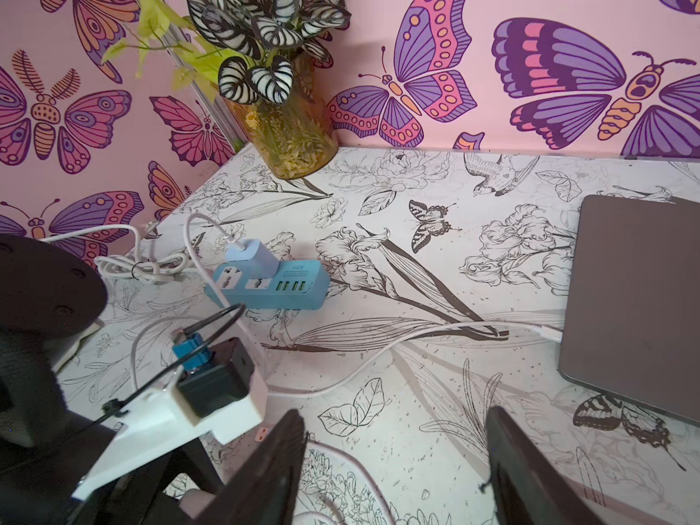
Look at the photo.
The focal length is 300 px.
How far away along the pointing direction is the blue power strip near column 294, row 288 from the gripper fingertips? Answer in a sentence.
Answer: The forward offset of the blue power strip near column 294, row 288 from the gripper's fingertips along the approach axis is 9.1 in.
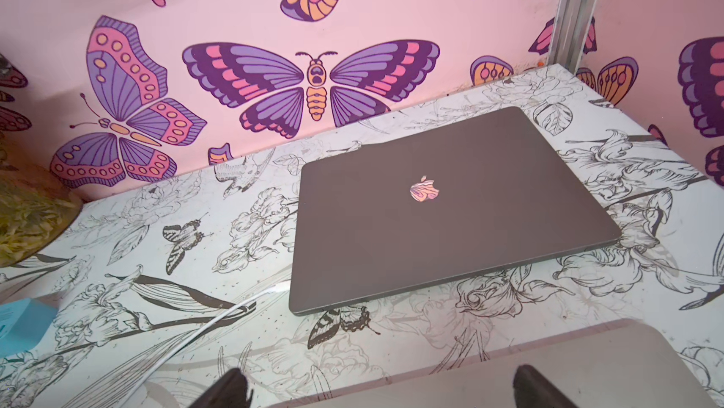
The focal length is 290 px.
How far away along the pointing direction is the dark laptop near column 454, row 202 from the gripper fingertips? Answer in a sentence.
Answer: The forward offset of the dark laptop near column 454, row 202 from the gripper's fingertips along the approach axis is 8.6 in.
